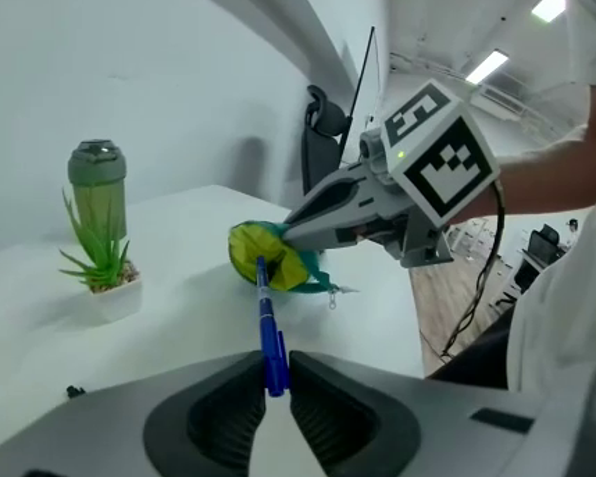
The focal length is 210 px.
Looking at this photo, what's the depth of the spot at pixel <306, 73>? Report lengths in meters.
About 1.046 meters
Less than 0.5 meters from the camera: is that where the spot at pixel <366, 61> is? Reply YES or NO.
NO
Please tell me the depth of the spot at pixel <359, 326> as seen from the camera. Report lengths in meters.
About 0.255 meters
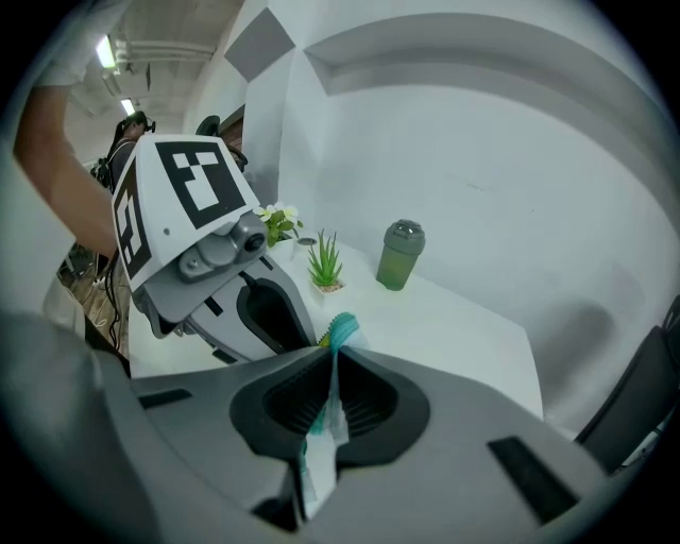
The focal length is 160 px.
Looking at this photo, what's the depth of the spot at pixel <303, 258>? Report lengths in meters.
About 0.437 meters
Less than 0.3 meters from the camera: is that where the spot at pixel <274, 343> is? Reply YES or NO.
YES
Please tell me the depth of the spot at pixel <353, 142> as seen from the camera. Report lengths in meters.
About 0.495 meters
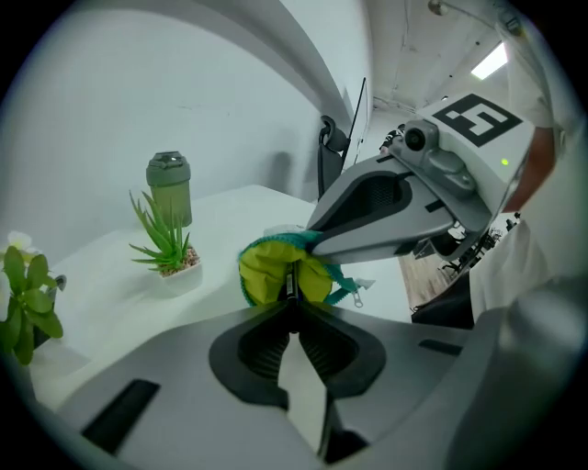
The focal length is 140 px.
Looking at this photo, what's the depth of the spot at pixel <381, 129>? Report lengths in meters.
About 3.118 meters
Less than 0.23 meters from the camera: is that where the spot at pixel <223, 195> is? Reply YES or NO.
NO
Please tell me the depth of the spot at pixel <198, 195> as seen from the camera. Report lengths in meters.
About 0.460 meters
